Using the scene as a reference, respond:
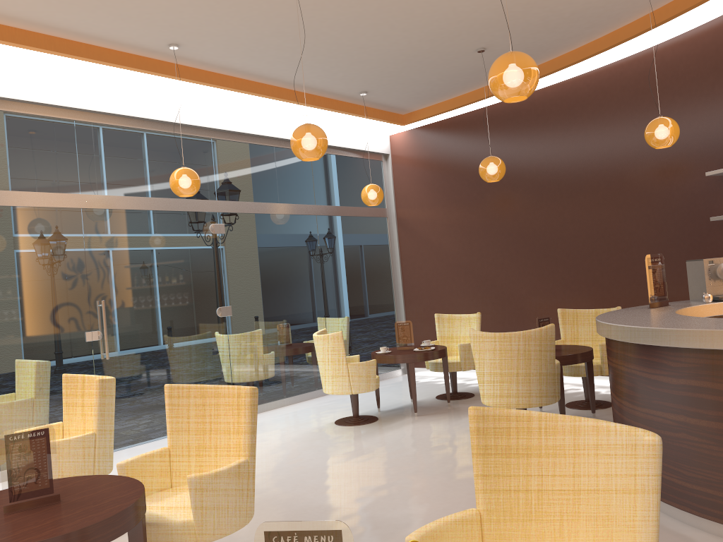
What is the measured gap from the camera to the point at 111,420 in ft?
14.0

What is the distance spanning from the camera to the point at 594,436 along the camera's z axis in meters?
1.98

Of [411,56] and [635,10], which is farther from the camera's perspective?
[411,56]

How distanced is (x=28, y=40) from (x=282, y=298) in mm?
4045

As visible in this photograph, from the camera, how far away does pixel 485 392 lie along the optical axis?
5342mm

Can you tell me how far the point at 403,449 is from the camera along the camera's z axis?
18.0ft

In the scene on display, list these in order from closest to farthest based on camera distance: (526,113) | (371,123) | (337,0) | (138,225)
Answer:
(337,0) < (138,225) < (526,113) < (371,123)

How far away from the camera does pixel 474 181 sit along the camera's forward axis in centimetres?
894

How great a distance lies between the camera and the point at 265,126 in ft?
26.6

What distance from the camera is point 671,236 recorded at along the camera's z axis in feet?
22.4

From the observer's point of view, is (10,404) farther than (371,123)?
No

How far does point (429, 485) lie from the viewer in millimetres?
4484

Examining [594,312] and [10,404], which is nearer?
[10,404]

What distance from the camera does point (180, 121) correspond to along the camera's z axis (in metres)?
7.17

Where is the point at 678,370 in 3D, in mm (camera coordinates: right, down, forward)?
(1716, 541, 3392)

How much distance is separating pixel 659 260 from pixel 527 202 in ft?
11.6

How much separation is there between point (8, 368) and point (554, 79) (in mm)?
6992

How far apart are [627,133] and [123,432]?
6.45 meters

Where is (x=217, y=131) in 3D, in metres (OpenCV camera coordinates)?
(-1.76, -1.70, 7.63)

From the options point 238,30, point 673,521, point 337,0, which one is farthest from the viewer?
point 238,30

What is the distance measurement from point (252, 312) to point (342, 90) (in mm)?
3081

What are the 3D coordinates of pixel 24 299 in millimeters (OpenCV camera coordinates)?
(-3162, 268, 5873)

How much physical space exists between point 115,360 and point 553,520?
5428mm
